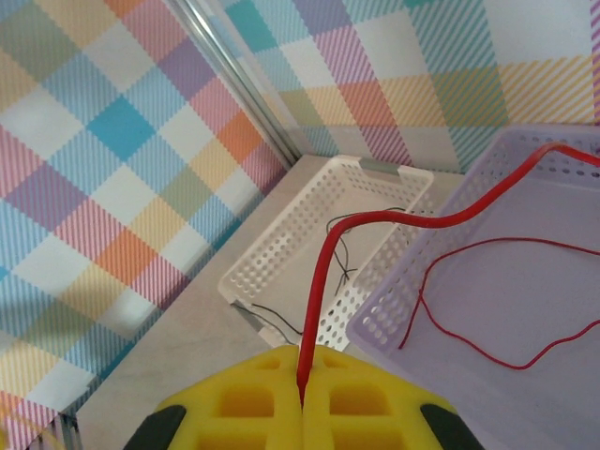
Distance between the spot at column 168, row 375 and the spot at column 416, row 147 please
[inches]
=> Approximately 22.2 inches.
How far apart, point to point, are the spot at column 18, row 410 and the spot at column 239, row 359? [inches]
=> Approximately 17.8 inches.
In terms of distance to the camera, which is greater: the spot at column 416, row 147 or the spot at column 470, row 308?
=> The spot at column 416, row 147.
As seen in the photo, which lies farther from the camera: the spot at column 239, row 359 or the spot at column 549, row 119?
=> The spot at column 239, row 359.
distance from camera to the spot at column 18, row 410? [inches]
=> Approximately 26.2 inches.
Which is the closer of the two, the spot at column 168, row 375 or the spot at column 214, row 186?
=> The spot at column 168, row 375.
